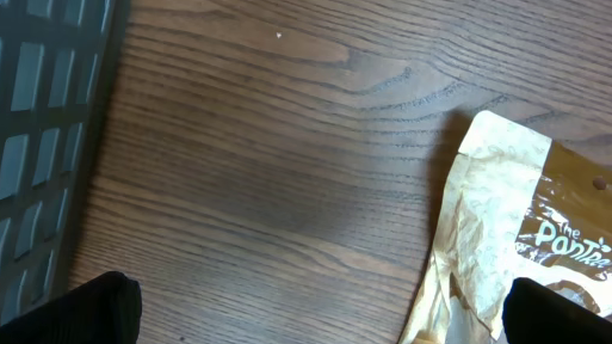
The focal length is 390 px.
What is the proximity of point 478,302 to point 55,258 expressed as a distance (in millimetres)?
253

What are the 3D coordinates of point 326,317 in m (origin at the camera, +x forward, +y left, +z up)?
(0.268, -0.014, -0.099)

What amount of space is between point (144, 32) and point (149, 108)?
46 millimetres

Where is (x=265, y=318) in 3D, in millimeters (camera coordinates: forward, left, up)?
(270, 28, -100)

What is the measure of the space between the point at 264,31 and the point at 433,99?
11.3cm

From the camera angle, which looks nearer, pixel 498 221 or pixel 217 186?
pixel 498 221

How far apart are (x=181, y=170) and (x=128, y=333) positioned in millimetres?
165

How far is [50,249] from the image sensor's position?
0.771 ft

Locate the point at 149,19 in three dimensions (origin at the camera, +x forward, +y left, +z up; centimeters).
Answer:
(23.8, 9.7, 9.4)

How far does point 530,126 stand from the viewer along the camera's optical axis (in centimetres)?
23.8

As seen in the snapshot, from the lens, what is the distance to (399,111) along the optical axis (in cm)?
24.0

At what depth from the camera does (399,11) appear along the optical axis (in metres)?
0.230

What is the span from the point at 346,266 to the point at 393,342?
0.209 ft

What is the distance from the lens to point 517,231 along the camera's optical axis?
19.9 centimetres

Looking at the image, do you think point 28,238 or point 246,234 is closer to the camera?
point 28,238

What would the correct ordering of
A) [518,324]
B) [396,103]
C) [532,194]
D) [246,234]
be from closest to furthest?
1. [518,324]
2. [532,194]
3. [396,103]
4. [246,234]

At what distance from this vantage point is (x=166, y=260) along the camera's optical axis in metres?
0.266

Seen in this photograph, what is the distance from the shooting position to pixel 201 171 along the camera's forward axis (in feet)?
0.832

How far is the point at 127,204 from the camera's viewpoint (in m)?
0.260

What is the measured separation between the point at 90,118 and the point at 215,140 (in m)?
0.075

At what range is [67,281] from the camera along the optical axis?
0.888ft

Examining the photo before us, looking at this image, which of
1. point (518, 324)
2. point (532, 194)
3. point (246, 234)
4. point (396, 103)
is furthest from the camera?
point (246, 234)

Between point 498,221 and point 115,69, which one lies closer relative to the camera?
point 498,221
